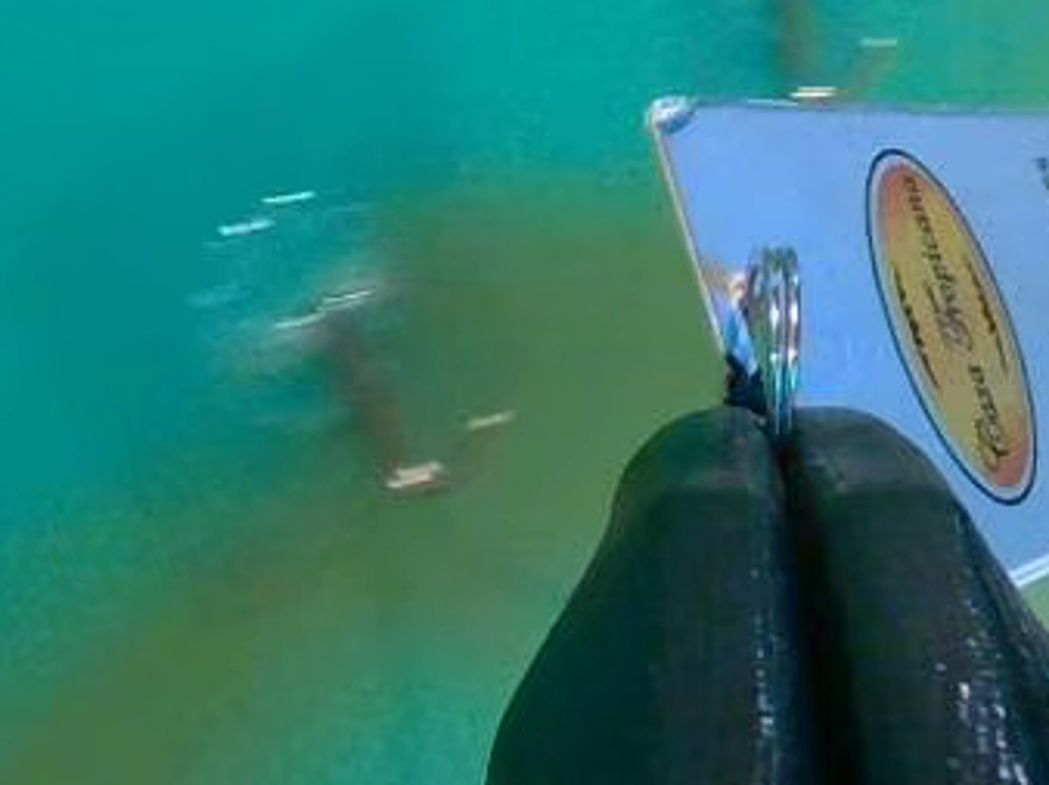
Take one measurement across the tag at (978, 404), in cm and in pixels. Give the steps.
True size ≈ 5.5 cm
Edge pixels: (862, 107), (1044, 572)
Size in the image = √((1044 − 862)² + (572 − 107)²) = 499 px
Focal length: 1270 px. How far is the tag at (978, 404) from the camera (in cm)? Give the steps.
Distance from the camera = focal length × true size / size in the image = 1270 × 5.5 / 499 = 14.0 cm
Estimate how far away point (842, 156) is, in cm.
13.8
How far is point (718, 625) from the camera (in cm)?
6.6
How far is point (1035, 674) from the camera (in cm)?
6.5
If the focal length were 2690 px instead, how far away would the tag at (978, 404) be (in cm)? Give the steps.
Distance from the camera = focal length × true size / size in the image = 2690 × 5.5 / 499 = 29.6 cm
